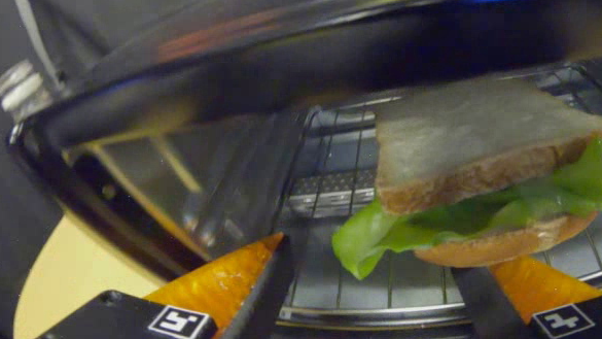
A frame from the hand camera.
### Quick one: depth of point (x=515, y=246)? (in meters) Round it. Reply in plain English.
Along the camera's viewing axis, point (x=515, y=246) is 0.09 metres out.

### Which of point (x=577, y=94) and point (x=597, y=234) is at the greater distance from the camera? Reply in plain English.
Measured from the camera, the farther of point (x=577, y=94) and point (x=597, y=234) is point (x=577, y=94).

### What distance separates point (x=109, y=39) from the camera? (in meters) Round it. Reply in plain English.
Measured from the camera, point (x=109, y=39) is 0.54 metres away.

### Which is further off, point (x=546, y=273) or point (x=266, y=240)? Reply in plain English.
Measured from the camera, the farther of point (x=546, y=273) and point (x=266, y=240) is point (x=266, y=240).

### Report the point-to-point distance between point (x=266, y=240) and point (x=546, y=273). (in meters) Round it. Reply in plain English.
A straight line from point (x=266, y=240) to point (x=546, y=273) would be 0.12 metres long.

